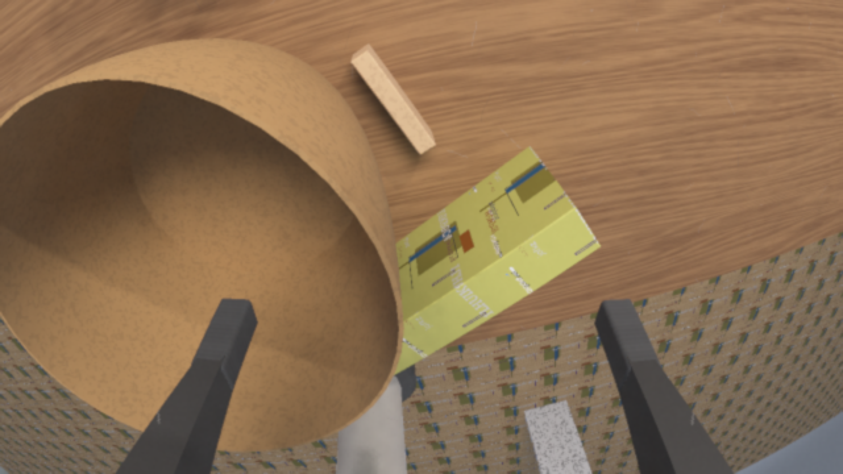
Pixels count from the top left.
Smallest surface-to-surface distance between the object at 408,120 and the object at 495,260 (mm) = 54
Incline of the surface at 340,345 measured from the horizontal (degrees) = 86
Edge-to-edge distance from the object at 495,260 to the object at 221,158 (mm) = 18
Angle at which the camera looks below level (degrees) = 55
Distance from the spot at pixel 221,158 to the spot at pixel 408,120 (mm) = 134
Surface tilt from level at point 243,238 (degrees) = 0
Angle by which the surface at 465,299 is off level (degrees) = 0
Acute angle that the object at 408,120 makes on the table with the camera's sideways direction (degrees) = 57
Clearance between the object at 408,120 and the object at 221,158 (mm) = 16
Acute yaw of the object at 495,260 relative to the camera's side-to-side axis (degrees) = 39
